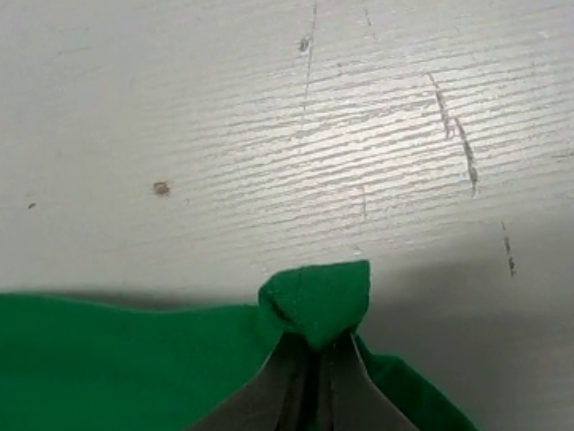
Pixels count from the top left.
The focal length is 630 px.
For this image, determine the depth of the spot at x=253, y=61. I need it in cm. 22.5 centimeters
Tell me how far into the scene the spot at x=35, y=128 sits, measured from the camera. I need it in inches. 9.9 inches
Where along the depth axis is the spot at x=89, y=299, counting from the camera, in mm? 246 millimeters
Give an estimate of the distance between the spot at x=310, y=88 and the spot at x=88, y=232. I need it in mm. 101 millimeters
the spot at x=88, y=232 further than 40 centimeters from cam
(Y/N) N
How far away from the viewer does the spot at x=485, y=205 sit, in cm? 20.3 centimeters
